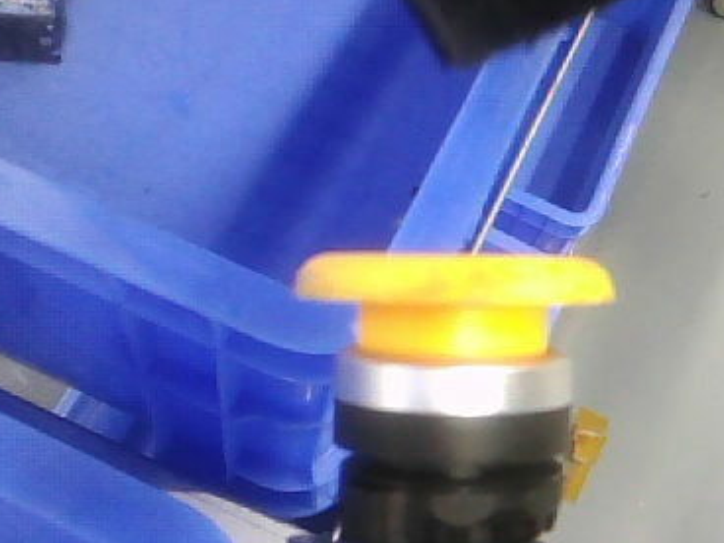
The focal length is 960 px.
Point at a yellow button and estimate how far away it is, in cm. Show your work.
Position in the image: (429, 305)
Edges: (454, 359), (455, 255)
Apparent size = sqrt((455 - 454)**2 + (359 - 255)**2) = 104 px
True size ~ 1.2 cm
Distance = focal length * true size / apparent size = 960 * 1.2 / 104 = 11.1 cm
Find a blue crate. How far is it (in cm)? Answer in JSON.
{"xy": [107, 215], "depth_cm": 21.4}
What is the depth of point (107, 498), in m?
0.19
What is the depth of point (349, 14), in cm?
45.3
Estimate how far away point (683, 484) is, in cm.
124.5
